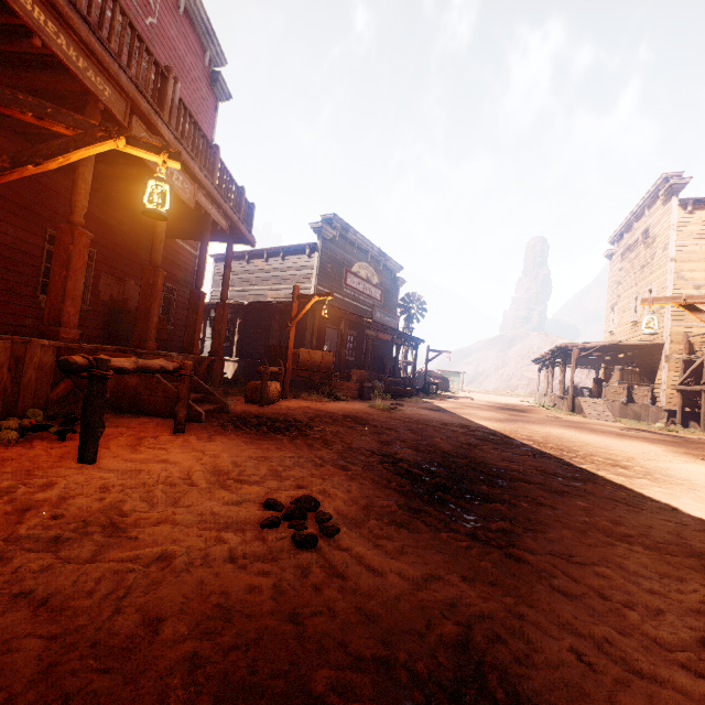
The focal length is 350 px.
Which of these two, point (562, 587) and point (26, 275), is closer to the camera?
point (562, 587)

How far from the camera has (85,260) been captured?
17.1 feet

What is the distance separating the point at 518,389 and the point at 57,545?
215 feet

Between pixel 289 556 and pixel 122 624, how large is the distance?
2.58 feet

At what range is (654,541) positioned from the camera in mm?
2688

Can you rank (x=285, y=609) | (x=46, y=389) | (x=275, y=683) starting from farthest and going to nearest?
(x=46, y=389), (x=285, y=609), (x=275, y=683)

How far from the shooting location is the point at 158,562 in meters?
1.73

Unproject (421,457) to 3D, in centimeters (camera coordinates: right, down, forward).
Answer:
(91, 139, 466)

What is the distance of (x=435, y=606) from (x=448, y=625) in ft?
0.37

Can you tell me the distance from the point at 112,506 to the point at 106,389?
3.90 ft

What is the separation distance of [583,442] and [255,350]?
1553 centimetres

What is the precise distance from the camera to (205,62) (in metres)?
13.2

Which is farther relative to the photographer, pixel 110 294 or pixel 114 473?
pixel 110 294

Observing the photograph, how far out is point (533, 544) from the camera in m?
2.35

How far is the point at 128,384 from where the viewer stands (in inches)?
213

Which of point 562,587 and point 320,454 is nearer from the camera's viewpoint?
point 562,587

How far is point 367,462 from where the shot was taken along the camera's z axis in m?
4.13

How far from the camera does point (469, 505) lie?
9.96ft

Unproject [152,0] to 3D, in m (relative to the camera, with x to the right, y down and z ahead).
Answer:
(-5.72, -10.07, 10.09)

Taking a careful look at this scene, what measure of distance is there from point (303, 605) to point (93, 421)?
2.50 m

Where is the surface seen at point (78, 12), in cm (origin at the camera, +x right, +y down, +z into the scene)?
(-320, -397, 412)

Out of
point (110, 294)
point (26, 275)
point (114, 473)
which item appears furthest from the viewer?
point (110, 294)

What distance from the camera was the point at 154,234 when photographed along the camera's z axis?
7117 mm
